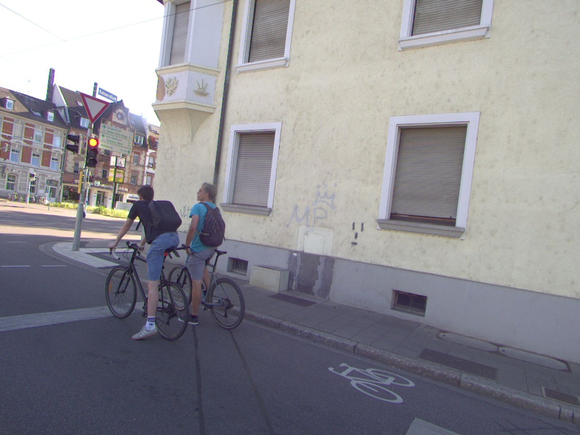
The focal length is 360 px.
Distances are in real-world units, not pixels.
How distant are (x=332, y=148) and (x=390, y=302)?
319cm

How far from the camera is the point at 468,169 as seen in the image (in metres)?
6.08

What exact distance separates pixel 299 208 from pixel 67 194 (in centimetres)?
6122

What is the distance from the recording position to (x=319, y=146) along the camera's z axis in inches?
300

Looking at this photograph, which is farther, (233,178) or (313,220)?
(233,178)

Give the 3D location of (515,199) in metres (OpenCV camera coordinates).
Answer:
(3.62, -0.27, 5.72)

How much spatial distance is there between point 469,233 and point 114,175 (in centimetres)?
3363

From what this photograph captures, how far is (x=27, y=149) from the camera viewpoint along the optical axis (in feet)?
167

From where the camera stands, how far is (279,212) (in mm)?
8049

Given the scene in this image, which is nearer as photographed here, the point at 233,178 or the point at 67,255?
the point at 233,178

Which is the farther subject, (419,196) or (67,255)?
(67,255)

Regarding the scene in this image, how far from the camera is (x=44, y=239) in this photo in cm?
1219

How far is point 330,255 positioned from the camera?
732cm

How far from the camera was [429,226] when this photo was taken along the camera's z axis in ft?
20.4

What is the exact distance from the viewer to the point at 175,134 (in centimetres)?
996

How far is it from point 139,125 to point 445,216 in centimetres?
7159

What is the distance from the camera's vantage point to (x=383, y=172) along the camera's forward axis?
6.85 metres

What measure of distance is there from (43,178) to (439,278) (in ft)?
200

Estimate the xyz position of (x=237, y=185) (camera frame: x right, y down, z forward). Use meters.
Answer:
(-1.29, -0.75, 8.93)

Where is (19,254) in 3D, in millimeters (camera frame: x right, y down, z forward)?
(-6550, 871, 8705)

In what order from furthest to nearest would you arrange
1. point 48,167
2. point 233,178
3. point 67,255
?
point 48,167 → point 67,255 → point 233,178

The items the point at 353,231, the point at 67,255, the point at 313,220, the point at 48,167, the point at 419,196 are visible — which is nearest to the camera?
the point at 419,196

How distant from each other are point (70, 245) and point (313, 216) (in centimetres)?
828
